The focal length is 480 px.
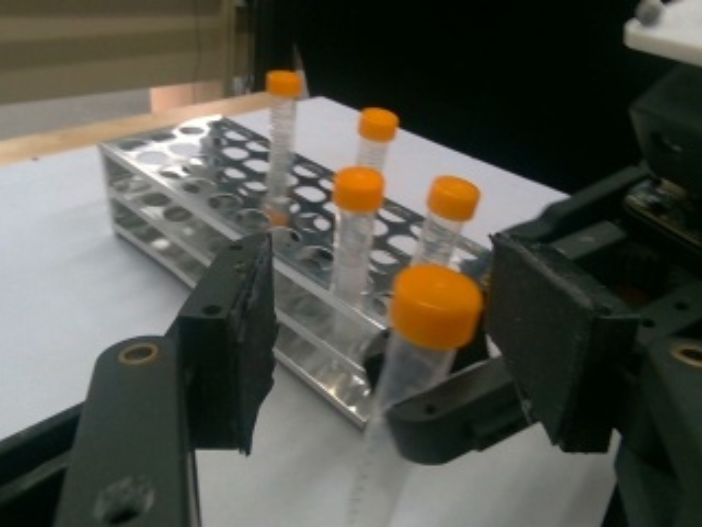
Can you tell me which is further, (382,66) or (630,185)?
(382,66)

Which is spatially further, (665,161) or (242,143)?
(242,143)

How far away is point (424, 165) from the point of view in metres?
0.542

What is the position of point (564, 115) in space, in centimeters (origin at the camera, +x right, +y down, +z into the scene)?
(45.8, -31.8, 103.4)

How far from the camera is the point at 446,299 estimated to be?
115mm

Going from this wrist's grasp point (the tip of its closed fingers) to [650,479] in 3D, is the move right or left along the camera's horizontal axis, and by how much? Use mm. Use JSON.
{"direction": "right", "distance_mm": 35}

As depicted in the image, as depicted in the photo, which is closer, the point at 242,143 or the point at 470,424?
the point at 470,424

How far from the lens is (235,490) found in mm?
209

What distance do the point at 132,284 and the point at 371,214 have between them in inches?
7.51

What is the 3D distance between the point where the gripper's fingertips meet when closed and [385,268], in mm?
127

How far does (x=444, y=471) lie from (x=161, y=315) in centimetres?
18.5

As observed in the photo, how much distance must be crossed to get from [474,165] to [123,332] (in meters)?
0.433

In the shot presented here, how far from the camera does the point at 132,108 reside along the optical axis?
222.4 centimetres

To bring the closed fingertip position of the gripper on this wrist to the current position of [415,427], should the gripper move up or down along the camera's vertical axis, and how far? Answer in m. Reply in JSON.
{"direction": "down", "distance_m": 0.039}

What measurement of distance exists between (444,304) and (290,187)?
7.67 inches

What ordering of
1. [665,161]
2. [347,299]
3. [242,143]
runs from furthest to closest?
[242,143] > [347,299] > [665,161]

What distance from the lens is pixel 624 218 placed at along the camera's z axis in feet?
0.522

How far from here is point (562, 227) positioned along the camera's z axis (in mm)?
165

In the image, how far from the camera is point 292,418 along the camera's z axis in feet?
0.801

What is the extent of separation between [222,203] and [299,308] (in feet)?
0.251

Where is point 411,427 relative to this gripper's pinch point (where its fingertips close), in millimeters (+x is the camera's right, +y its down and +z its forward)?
(9, 39, 7)

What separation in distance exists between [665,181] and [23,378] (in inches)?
11.59

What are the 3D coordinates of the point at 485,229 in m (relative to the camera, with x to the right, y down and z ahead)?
(0.124, -0.031, 0.443)

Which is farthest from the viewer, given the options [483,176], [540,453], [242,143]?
[483,176]

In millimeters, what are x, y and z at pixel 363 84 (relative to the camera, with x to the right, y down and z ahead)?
(34, -521, 1388)

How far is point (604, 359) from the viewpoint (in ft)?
0.239

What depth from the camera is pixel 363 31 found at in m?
1.319
